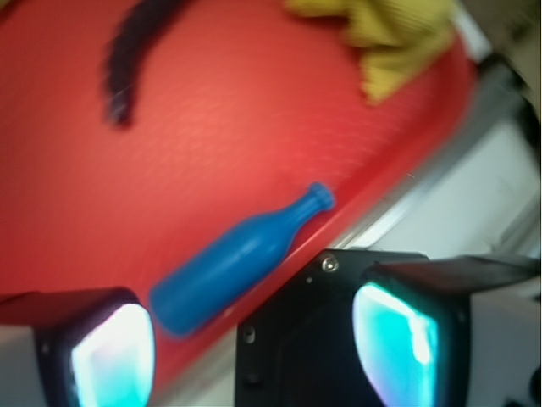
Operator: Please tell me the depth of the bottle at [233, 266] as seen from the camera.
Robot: 5.4 inches
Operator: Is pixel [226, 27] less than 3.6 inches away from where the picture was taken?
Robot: nope
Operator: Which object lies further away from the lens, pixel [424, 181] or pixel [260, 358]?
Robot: pixel [424, 181]
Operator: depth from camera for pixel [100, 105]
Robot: 6.4 inches
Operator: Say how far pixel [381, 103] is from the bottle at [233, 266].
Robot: 5.4 inches
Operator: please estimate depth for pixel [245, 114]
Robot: 6.6 inches
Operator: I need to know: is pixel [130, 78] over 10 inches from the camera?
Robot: nope
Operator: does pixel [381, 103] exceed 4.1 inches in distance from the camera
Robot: yep
